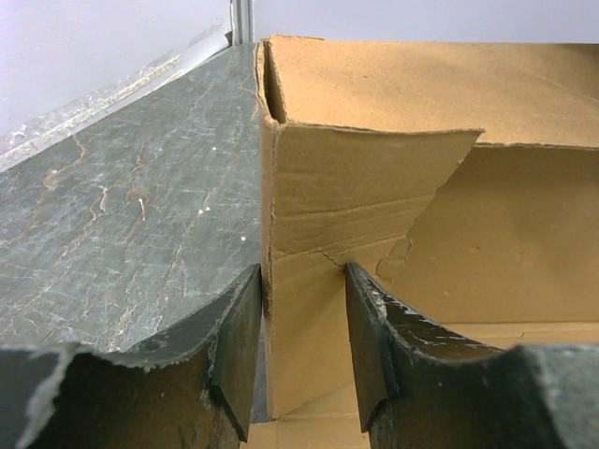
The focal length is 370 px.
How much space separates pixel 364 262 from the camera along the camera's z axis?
0.479 ft

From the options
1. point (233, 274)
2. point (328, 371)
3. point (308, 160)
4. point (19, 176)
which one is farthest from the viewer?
point (19, 176)

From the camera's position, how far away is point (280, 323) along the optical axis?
149 mm

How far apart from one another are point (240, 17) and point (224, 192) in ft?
1.713

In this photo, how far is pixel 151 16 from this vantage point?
1.683ft

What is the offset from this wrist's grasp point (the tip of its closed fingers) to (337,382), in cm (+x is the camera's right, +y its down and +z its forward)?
(2.2, 7.6, 6.9)

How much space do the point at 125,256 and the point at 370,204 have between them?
0.238 metres

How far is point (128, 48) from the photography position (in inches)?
19.19

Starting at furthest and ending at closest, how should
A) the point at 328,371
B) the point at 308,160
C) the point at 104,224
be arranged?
the point at 104,224 → the point at 328,371 → the point at 308,160

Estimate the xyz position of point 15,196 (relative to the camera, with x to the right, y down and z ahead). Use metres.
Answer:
(-0.268, -0.025, 0.334)

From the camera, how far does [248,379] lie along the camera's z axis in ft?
0.349

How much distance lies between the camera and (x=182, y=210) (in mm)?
334

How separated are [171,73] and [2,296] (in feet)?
1.375

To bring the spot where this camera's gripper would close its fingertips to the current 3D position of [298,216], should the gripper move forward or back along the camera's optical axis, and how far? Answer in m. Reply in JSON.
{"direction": "back", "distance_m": 0.033}

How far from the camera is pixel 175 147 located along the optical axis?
1.355 ft

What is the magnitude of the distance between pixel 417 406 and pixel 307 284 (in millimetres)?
86

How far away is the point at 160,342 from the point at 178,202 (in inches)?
11.26

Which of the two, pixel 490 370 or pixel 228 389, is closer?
pixel 490 370

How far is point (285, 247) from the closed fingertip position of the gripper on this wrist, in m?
0.028

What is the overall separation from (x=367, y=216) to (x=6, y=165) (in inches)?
15.87

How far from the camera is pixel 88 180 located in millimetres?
360

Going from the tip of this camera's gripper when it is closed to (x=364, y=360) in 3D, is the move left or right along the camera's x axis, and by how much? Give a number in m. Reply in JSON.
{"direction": "right", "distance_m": 0.018}

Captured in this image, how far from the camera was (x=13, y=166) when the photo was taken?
368 mm

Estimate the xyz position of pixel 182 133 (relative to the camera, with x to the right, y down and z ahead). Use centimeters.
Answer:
(-14.8, -10.9, 43.7)

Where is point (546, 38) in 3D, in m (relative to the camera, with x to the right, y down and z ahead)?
(0.386, -0.297, 0.579)

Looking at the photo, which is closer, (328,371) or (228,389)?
(228,389)

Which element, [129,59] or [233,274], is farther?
[129,59]
